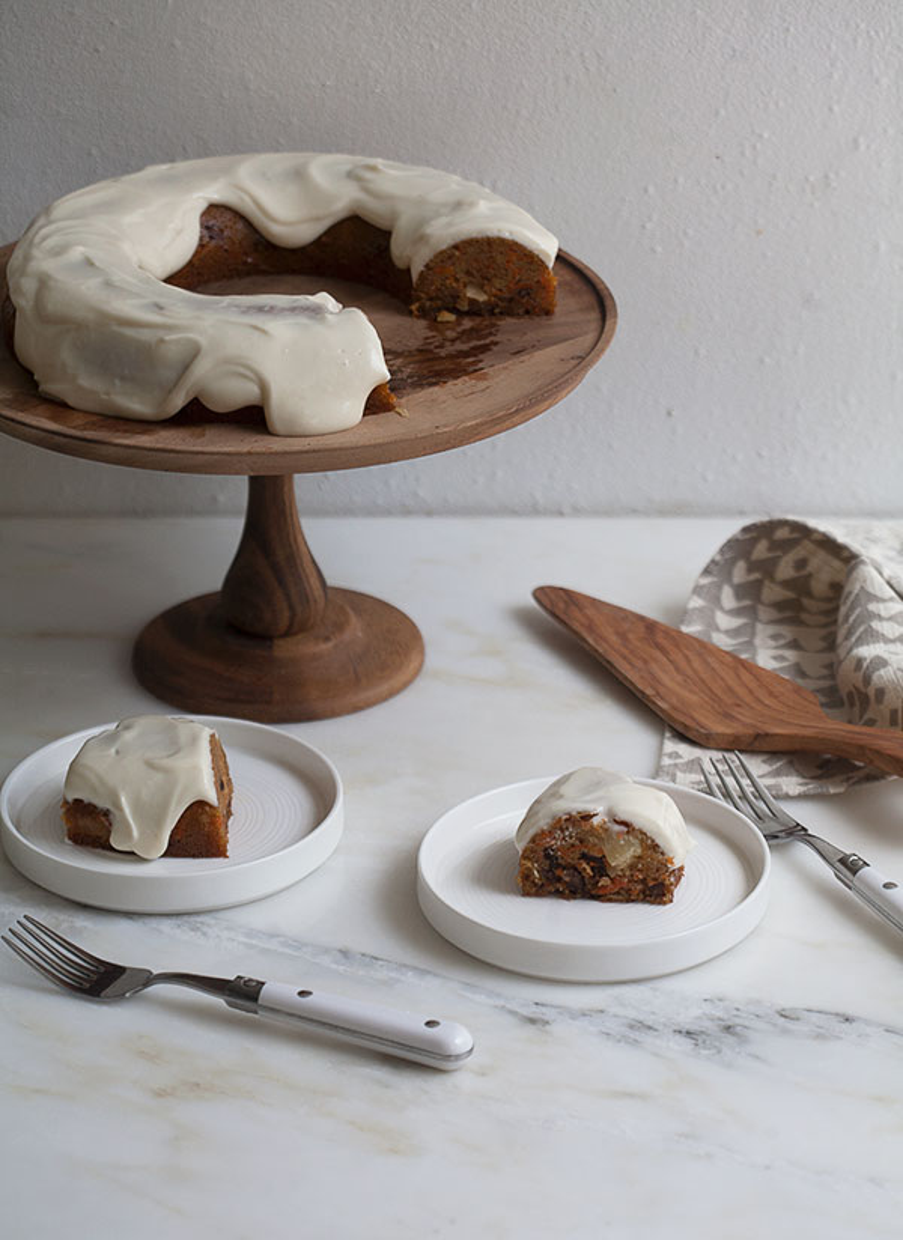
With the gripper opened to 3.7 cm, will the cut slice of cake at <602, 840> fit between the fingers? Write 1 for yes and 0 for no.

0

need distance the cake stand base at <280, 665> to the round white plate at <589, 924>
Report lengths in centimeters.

I'd say 27.3 cm.

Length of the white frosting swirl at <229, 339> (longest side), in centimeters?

Looks like 24.3 cm.

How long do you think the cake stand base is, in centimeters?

14.9 cm.

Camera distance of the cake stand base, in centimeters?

113.4 cm from the camera.

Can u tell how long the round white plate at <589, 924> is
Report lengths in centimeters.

Maybe 14.8 cm.

